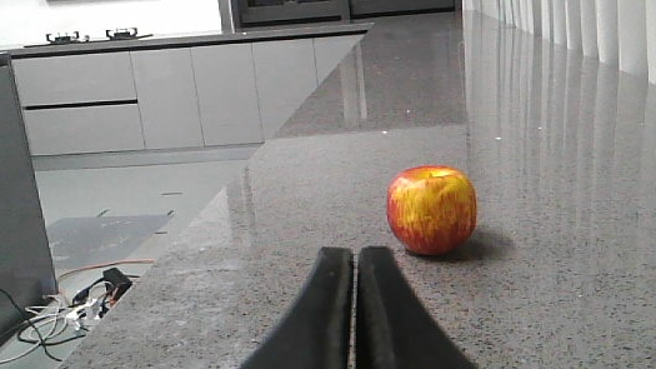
Does the apple lie on the left-hand or right-hand side of the gripper?
right

By how much should the gripper move forward to bring its tips level with the apple (m)?
~0.318 meters

